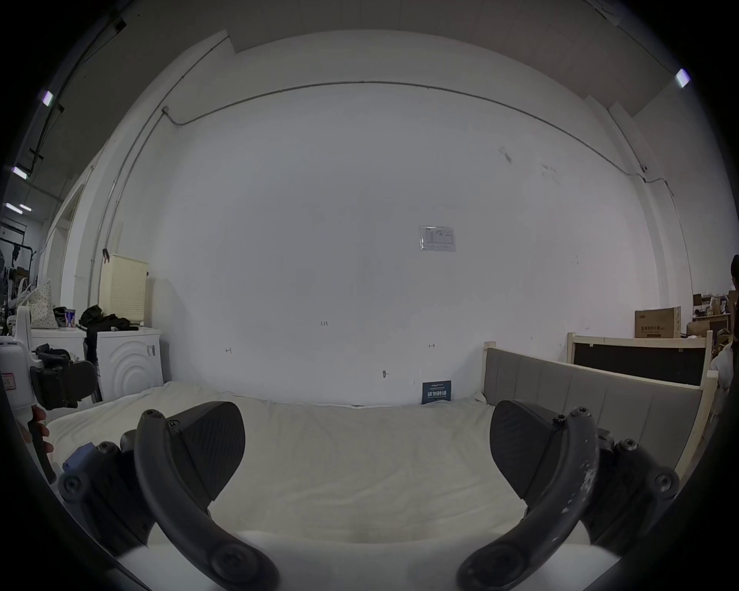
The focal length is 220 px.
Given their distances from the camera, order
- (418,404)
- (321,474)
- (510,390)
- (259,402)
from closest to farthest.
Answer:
(321,474)
(510,390)
(259,402)
(418,404)

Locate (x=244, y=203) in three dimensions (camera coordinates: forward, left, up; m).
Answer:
(1.268, 0.868, 0.642)

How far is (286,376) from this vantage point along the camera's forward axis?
3.809 feet

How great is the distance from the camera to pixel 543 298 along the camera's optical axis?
1.238 m

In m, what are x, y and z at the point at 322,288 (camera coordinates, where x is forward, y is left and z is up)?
(1.219, 0.265, 0.042)

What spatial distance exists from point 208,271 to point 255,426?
1.072 meters

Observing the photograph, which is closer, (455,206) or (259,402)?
(259,402)

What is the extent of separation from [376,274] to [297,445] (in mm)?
934

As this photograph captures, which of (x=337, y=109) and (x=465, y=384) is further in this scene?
(x=337, y=109)

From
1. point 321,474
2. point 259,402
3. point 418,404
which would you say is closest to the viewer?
point 321,474

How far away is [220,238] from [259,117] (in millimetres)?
1181

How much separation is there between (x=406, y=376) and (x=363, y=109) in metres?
1.952

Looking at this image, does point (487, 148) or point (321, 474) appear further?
point (487, 148)

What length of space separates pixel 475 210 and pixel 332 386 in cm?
142.8

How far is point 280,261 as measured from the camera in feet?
4.042

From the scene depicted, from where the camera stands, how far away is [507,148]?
4.348ft

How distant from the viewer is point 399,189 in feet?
4.186

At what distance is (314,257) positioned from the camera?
1.235 meters

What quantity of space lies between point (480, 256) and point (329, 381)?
119.2cm

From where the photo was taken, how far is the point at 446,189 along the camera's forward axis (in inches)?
50.61

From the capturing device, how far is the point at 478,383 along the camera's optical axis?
3.843 feet

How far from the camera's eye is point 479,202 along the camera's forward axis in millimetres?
1287

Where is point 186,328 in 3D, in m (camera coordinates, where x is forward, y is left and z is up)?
(1.191, 1.309, -0.230)
